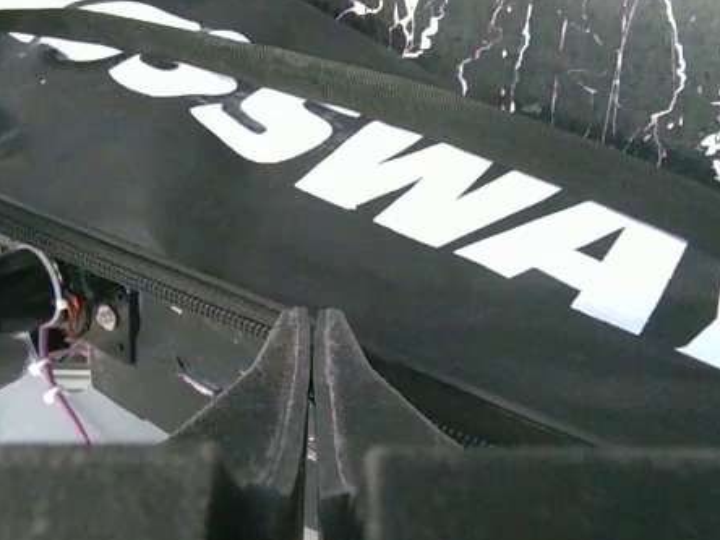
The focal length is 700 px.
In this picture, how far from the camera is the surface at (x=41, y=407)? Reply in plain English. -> Roughly 60.1 centimeters from the viewpoint.
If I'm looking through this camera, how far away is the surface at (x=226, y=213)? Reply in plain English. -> I'd estimate 20.3 centimeters.
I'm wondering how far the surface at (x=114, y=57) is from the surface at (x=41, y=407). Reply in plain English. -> Around 44.8 centimeters.
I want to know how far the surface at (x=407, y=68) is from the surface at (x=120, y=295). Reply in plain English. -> About 28.6 centimeters apart.
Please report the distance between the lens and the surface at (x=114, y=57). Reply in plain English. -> Estimated at 24.5 centimeters.
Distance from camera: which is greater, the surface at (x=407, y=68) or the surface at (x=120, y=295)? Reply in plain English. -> The surface at (x=120, y=295) is deeper.
